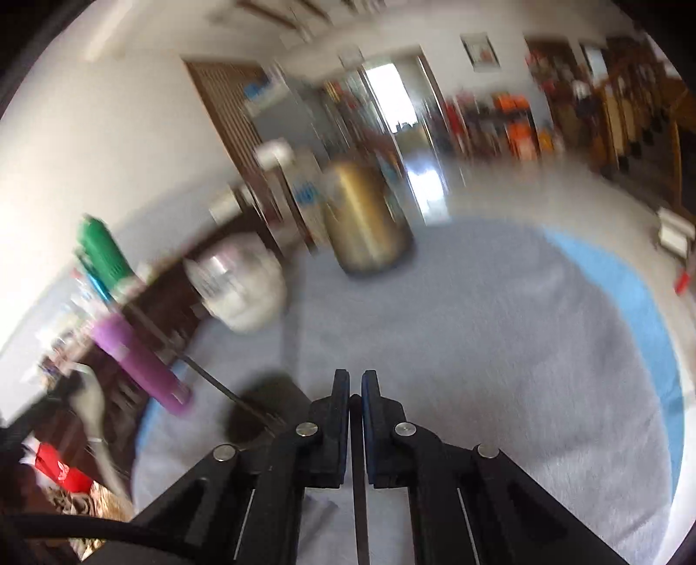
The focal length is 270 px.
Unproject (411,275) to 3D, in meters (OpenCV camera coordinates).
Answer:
(0.101, -0.052, 0.449)

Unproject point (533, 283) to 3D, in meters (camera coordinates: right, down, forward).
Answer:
(0.251, -0.032, 0.308)

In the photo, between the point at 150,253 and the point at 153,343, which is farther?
the point at 150,253

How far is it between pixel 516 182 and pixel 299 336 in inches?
107.11

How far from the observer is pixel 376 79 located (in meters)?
3.179

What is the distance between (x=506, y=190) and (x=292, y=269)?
2.309m

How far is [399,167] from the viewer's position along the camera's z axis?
12.616 feet

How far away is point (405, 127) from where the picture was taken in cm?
374.6

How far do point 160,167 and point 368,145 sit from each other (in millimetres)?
3429

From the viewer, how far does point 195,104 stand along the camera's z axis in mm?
1627

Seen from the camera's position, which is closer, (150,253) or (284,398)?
(284,398)

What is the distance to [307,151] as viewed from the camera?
2.180 metres

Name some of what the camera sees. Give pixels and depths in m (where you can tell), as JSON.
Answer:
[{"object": "thin dark utensil", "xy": [359, 479]}, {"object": "cup", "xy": [265, 409], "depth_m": 0.208}]

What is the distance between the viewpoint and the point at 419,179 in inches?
127.45

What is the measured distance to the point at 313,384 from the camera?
0.341m

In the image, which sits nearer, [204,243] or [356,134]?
[204,243]

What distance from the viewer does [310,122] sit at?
2269 mm

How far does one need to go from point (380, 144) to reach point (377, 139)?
4.29 inches
